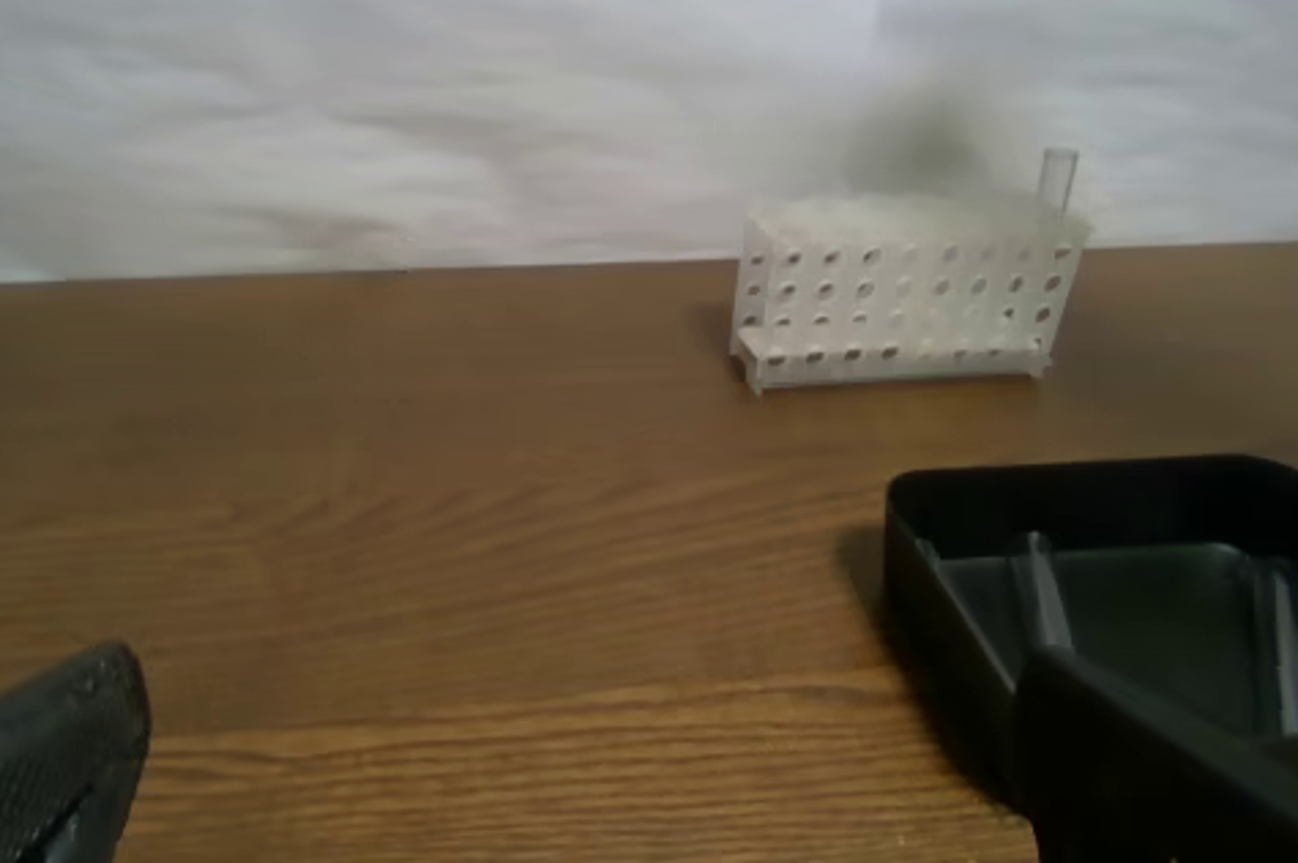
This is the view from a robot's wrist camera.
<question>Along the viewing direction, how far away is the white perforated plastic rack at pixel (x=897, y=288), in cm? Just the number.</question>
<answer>47.5</answer>
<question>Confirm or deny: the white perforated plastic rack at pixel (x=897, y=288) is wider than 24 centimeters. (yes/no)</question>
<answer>No.</answer>
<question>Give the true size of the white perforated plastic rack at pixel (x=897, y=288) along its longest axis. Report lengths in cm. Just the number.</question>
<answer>18.6</answer>
